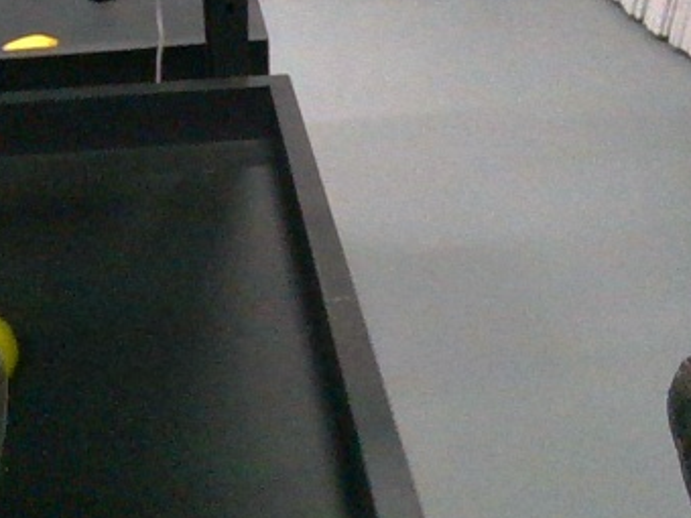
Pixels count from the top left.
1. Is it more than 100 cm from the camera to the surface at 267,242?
no
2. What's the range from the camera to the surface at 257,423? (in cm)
61.2 cm
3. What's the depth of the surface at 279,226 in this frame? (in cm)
81.1 cm
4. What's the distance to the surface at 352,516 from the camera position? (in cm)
54.5 cm
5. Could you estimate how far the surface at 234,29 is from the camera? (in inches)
34.7 in
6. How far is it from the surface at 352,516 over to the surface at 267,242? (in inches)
12.5 in
